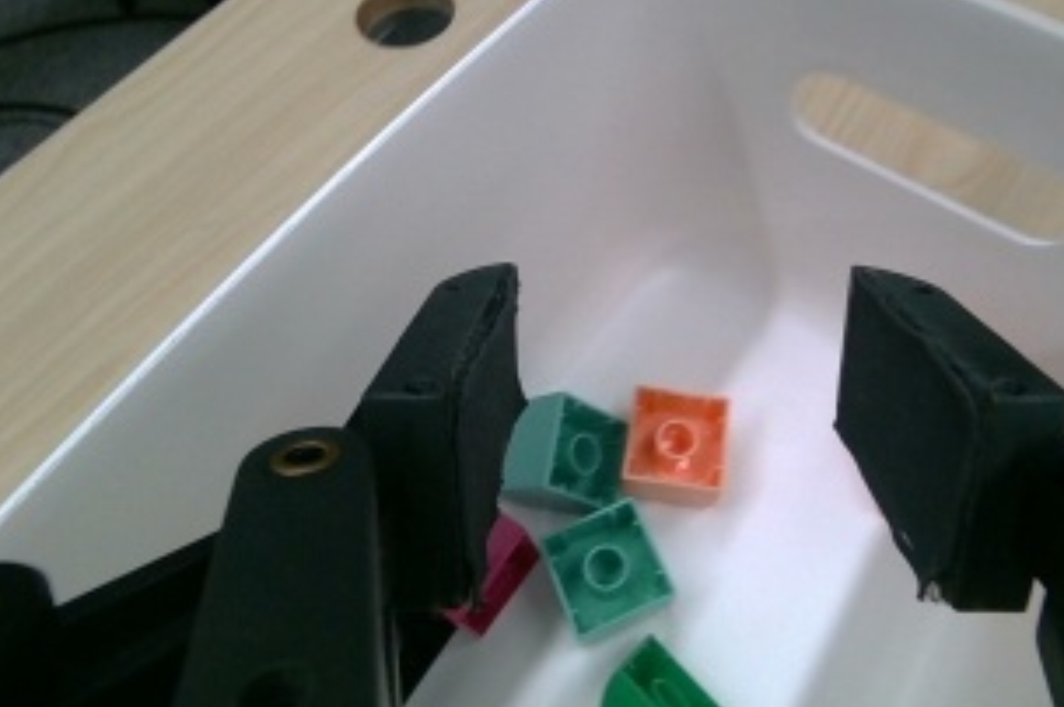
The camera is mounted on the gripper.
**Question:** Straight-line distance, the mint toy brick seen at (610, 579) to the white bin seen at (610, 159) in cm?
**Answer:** roughly 12.6 cm

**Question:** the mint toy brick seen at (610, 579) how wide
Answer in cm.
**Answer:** roughly 3.1 cm

